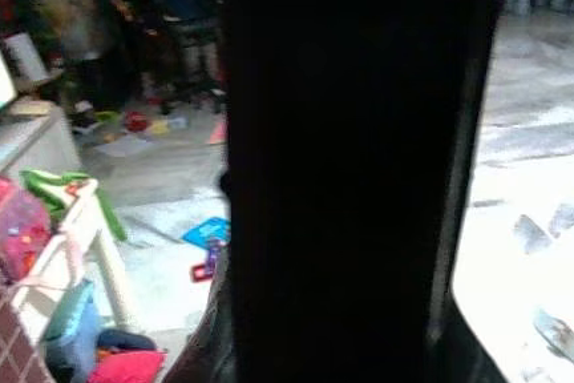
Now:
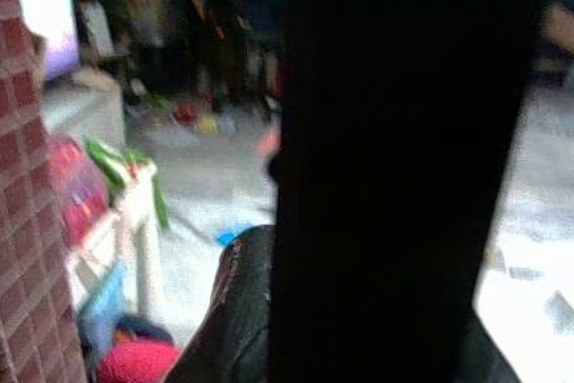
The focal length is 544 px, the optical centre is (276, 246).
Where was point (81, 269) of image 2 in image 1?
[32, 296]
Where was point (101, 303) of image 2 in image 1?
[73, 325]
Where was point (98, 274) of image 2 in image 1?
[56, 298]
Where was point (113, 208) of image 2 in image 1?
[56, 230]
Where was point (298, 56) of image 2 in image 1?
on the gripper
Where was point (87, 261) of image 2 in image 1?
[36, 287]
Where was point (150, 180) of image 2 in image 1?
[93, 194]
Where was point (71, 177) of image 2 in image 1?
[4, 210]
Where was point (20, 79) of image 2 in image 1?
out of view
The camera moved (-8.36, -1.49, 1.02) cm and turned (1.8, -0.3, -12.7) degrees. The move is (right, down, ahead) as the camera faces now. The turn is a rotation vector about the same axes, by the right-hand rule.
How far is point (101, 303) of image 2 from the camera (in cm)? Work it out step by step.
Match in image 1: (73, 325)
Lens distortion: small
Corrected for the turn = (73, 325) rotated by (-1.8, 0.3, 12.7) degrees = (61, 296)
Parallax in x = 61 - 101 = -40 px
Pixels from centre = 61 - 276 = -215 px
Depth = (focal length * move right - pixels from centre * move ahead) / parallax = (544 * (-8.36) - (-215) * 1.02) / (-40) = (-4547.84 - (-219.3)) / (-40) = -4328.54 / (-40) = 108.2 cm
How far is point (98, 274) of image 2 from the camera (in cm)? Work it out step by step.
Match in image 1: (56, 298)
Lens distortion: small
Corrected for the turn = (56, 298) rotated by (-1.8, 0.3, 12.7) degrees = (51, 266)
Parallax in x = 51 - 98 = -47 px
Pixels from centre = 51 - 276 = -225 px
Depth = (focal length * move right - pixels from centre * move ahead) / parallax = (544 * (-8.36) - (-225) * 1.02) / (-47) = (-4547.84 - (-229.5)) / (-47) = -4318.34 / (-47) = 91.9 cm
